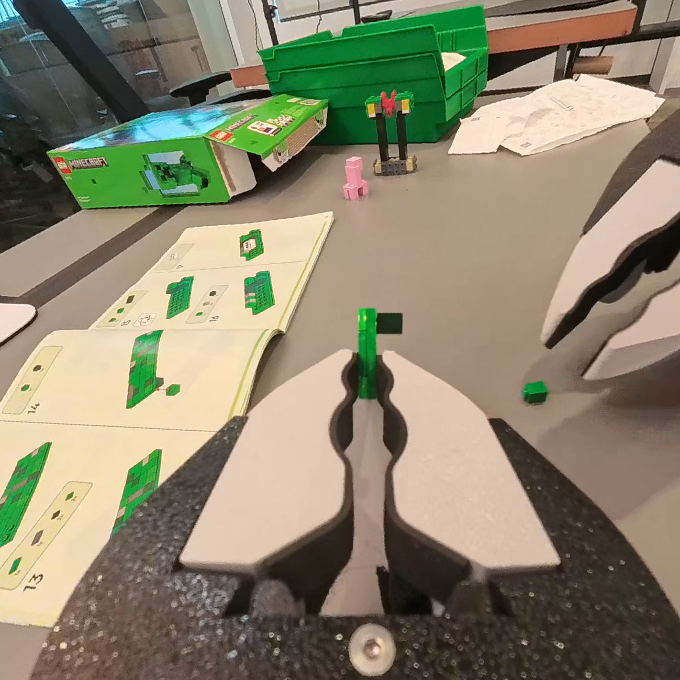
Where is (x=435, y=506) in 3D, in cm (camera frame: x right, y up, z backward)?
(1.8, -3.2, -6.9)

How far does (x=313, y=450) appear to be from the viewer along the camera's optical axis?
0.277 ft

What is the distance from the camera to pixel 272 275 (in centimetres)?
35.7

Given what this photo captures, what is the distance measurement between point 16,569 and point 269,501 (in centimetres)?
19.2

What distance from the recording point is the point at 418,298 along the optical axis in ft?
0.961

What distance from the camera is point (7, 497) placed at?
21.7 centimetres

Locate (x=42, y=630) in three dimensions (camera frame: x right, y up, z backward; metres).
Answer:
(-0.123, -0.122, -0.158)

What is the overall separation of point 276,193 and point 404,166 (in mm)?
167

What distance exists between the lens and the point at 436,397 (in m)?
0.100

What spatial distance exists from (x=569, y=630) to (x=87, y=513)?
8.84 inches

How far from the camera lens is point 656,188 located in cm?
16.8

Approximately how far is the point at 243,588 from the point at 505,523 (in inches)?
1.81

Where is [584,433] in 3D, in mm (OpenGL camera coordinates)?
(122, -46, -178)

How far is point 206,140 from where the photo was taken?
492 mm

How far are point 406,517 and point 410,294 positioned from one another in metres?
0.244

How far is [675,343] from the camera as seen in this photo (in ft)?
0.483

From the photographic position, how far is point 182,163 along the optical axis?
1.705 feet
